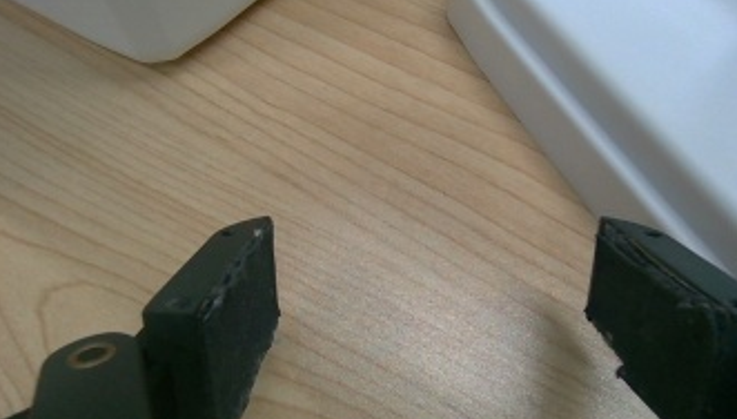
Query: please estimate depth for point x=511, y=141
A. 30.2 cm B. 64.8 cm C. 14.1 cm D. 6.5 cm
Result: C
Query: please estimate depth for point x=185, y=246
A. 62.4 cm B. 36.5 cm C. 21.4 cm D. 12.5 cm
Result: D
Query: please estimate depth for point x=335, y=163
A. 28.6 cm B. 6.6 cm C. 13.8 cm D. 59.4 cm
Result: C
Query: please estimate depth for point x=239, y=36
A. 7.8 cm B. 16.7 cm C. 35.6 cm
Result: B
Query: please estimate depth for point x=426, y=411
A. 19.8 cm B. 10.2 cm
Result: B
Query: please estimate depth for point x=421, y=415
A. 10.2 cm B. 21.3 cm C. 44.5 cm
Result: A
